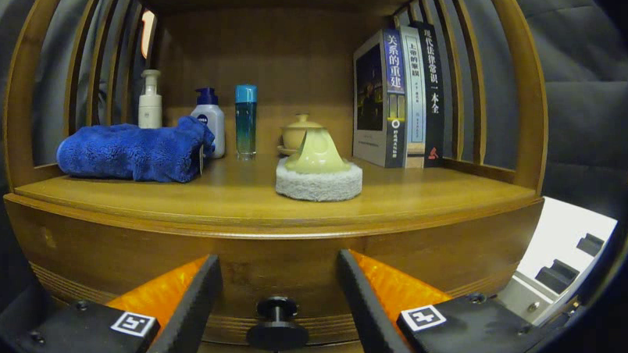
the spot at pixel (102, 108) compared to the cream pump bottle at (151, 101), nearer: The spot at pixel (102, 108).
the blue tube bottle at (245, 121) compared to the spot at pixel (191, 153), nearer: The spot at pixel (191, 153).
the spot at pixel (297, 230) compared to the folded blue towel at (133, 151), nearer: The spot at pixel (297, 230).
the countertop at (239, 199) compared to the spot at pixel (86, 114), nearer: The countertop at (239, 199).
